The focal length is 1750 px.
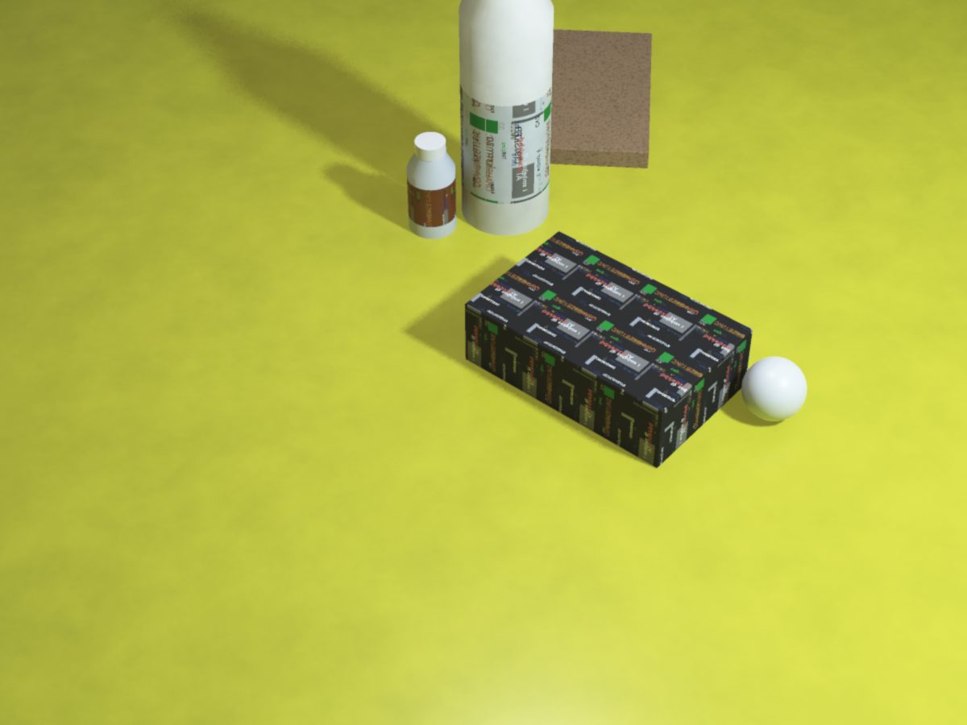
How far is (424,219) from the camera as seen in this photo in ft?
5.639

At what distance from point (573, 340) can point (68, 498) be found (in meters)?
0.453

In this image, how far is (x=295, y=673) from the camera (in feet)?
4.411

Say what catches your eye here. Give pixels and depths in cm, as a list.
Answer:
- bottle (431,188): 169.1 cm

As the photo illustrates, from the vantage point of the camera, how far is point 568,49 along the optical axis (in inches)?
76.63

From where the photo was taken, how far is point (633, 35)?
1968 millimetres

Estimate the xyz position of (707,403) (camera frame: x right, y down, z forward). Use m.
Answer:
(0.195, 0.036, 1.525)

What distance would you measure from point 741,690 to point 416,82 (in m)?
0.869

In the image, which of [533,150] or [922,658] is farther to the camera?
[533,150]

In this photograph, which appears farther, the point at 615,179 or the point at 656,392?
the point at 615,179

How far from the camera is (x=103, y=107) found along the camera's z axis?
190.4 centimetres

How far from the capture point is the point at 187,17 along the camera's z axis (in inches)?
80.24

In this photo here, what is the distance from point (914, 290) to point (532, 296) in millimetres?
385

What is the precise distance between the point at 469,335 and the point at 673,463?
0.726ft

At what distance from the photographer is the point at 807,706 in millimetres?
1320

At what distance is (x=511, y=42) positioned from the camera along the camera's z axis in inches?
62.39

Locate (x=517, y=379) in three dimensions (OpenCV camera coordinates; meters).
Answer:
(0.031, 0.015, 1.567)

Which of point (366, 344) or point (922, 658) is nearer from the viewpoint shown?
point (922, 658)
